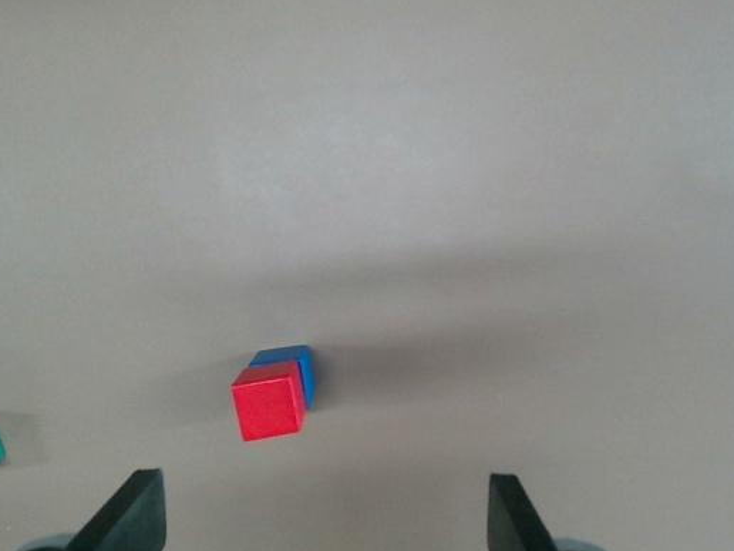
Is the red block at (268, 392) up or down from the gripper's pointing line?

In the end effector's frame, the vertical direction toward the red block at (268, 392) is down.

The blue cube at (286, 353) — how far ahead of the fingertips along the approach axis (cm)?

Measured along the approach axis, the fingertips are short of the blue cube at (286, 353) by 34.2 cm.

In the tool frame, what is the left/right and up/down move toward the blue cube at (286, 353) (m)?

The sideways and vertical offset from the gripper's axis to the blue cube at (286, 353) is 0.061 m left and 0.044 m down.

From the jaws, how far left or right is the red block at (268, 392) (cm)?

The lateral shift required before the jaws line up with the red block at (268, 392) is 6.6 cm left.

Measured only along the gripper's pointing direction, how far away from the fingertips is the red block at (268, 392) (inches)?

The forward distance from the fingertips along the tool axis to the red block at (268, 392) is 10.6 in.

